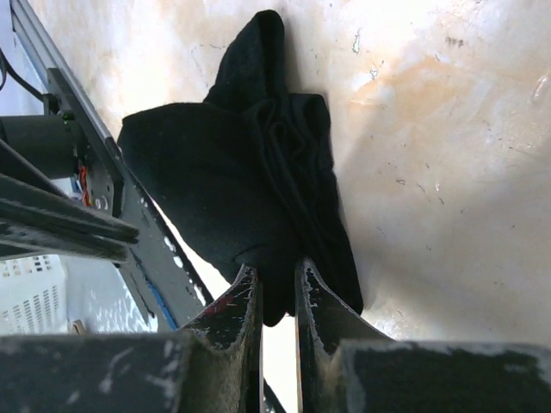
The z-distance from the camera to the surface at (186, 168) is 0.138 metres.
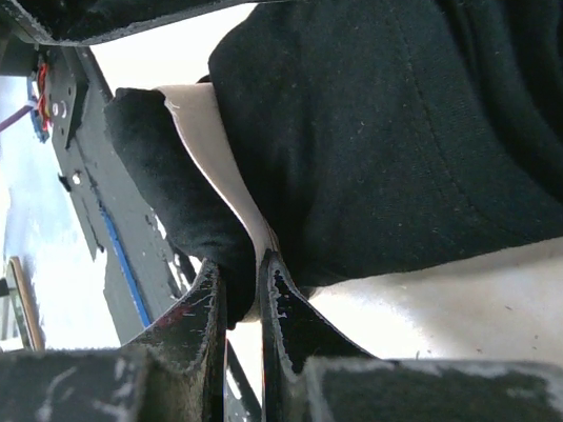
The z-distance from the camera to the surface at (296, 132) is 0.145 metres.
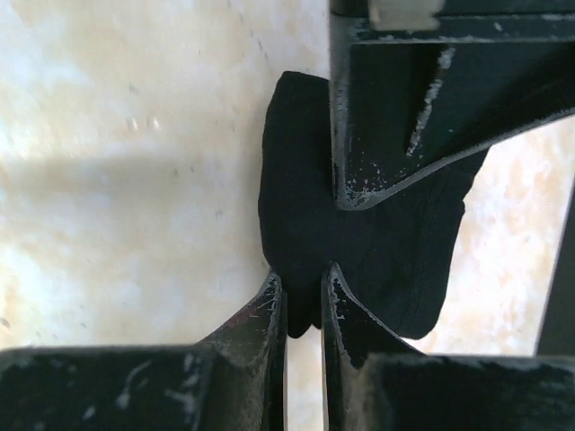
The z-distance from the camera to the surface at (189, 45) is 0.144 metres.
